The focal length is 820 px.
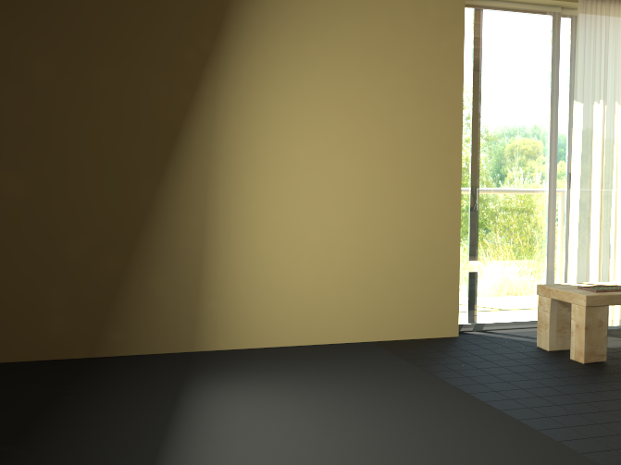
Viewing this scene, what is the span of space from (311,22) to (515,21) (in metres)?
1.57

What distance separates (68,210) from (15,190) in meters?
0.30

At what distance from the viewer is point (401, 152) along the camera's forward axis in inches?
209

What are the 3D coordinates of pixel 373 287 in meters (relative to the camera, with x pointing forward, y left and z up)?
(5.32, -0.41, -0.36)

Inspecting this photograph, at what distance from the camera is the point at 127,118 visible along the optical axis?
189 inches

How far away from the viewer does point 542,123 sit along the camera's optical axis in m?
5.80

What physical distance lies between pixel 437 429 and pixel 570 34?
355 centimetres

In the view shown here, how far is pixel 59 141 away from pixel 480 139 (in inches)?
109

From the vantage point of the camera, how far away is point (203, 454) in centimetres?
317

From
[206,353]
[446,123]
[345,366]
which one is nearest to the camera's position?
[345,366]

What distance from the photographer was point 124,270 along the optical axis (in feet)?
15.9

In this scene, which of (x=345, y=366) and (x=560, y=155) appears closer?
(x=345, y=366)

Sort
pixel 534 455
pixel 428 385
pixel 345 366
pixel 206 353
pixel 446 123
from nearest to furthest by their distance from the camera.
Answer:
pixel 534 455 < pixel 428 385 < pixel 345 366 < pixel 206 353 < pixel 446 123

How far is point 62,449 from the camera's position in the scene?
3.23 metres

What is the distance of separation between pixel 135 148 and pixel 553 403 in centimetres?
271

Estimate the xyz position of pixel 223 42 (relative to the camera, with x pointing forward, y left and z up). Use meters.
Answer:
(4.93, 0.52, 1.14)

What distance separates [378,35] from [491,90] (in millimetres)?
986

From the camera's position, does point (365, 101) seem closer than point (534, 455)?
No

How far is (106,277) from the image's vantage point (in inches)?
190

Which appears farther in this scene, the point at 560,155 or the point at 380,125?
the point at 560,155

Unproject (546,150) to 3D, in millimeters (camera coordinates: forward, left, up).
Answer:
(5822, -1700, 593)

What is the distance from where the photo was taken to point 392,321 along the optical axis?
17.6ft

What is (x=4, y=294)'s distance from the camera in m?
4.67
